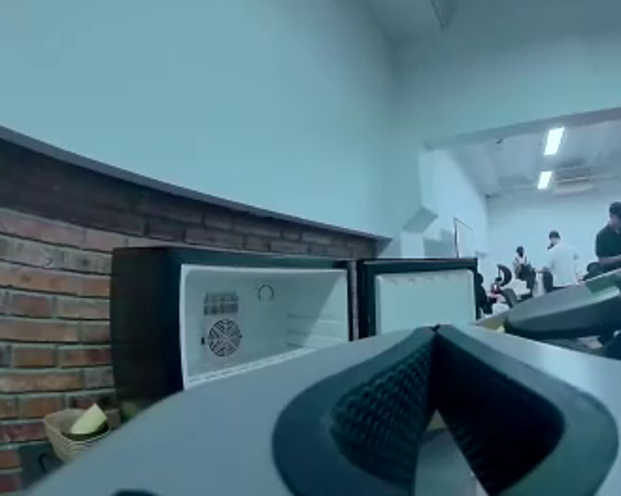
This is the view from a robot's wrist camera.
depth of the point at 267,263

About 52.9cm.

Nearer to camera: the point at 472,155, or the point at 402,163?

The point at 402,163.

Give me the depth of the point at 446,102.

About 170.0cm.

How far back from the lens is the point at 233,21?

About 89.3cm.

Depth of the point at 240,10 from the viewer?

About 90.7cm.

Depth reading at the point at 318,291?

About 73.0cm.

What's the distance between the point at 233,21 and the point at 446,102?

About 152.0cm.

